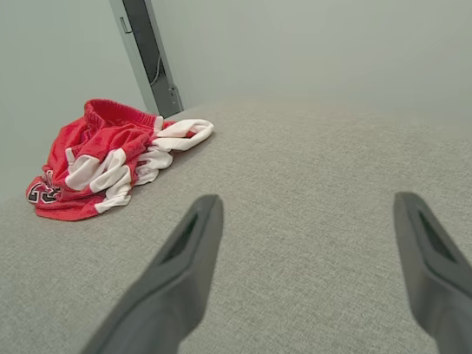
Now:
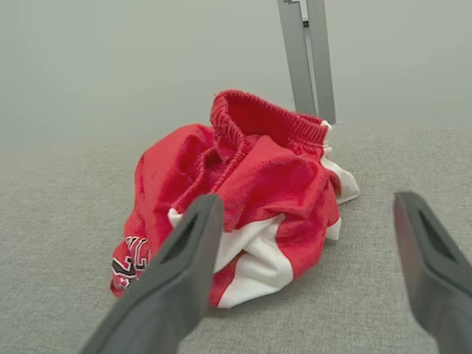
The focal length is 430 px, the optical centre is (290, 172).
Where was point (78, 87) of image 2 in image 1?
[305, 44]
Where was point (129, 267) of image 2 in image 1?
hidden
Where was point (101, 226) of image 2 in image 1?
[359, 215]
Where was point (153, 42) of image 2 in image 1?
[394, 7]
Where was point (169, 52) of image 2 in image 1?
[410, 20]
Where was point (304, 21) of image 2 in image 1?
out of view
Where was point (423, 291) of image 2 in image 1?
on the gripper
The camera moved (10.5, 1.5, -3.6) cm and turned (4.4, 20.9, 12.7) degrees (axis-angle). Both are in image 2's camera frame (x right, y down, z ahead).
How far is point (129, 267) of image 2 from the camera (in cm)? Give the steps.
Match in image 1: hidden, so can't triangulate
Depth ≈ 28.2 cm
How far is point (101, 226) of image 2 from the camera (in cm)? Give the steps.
Match in image 1: (359, 215)
Lens distortion: small
Corrected for the turn = (359, 215) rotated by (-4.4, -20.9, -12.7) degrees = (213, 250)
Shift in x = 213 - 101 = 112 px
Pixels from centre = 213 - 290 = -77 px
Depth = (focal length × move right - pixels from centre × move ahead) / shift = (430 × 10.5 - (-77) × (-3.6)) / 112 = (4515 - 277.2) / 112 = 4237.8 / 112 = 37.8 cm
